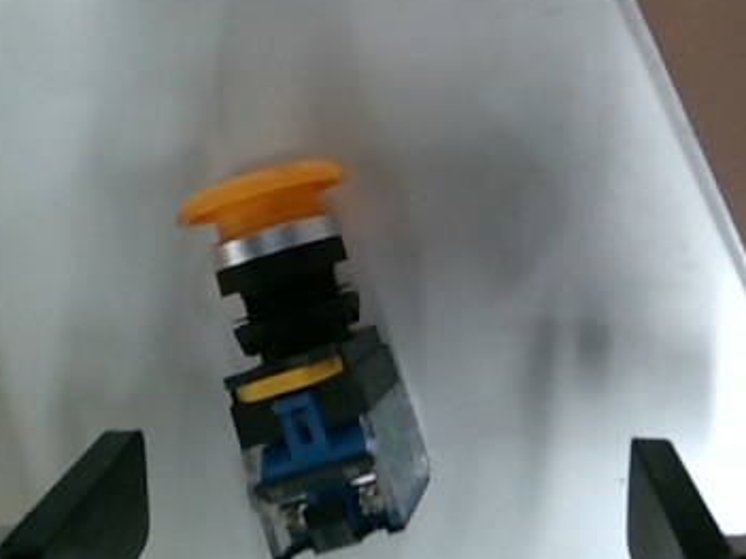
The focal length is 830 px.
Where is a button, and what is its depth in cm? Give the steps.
Location: (300, 358)
Endpoints: (254, 172), (357, 543)
Size in pixels = √((357 - 254)² + (543 - 172)²) = 385 px
Actual size ≈ 8.1 cm
Distance from the camera = focal length × actual size / size in pixels = 830 × 8.1 / 385 = 17.5 cm
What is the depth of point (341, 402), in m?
0.170
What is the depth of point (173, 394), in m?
0.210
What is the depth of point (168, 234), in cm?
21.2
